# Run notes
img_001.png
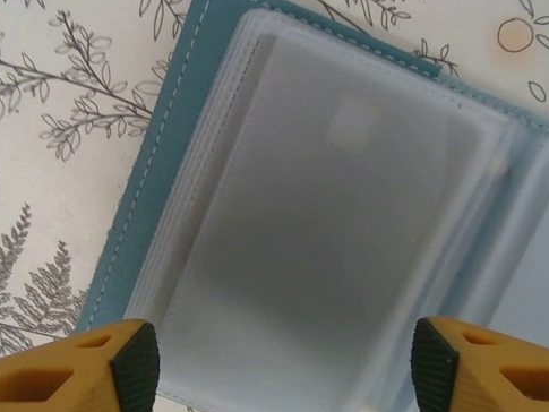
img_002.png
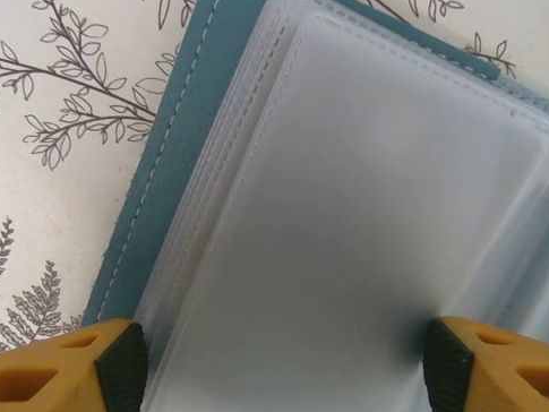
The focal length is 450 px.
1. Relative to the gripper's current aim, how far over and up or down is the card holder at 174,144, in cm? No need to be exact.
2 left and 4 up
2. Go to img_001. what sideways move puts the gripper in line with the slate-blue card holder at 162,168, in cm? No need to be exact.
3 left
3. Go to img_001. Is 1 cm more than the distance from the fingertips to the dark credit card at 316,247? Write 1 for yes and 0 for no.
0
